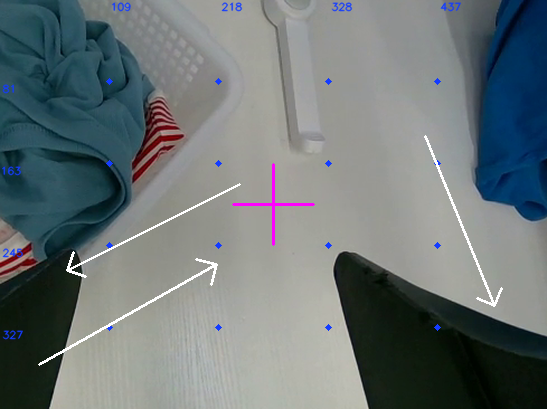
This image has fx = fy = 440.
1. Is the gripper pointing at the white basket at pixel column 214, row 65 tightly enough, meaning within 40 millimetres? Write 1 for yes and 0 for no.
0
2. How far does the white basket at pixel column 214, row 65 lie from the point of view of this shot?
383 millimetres
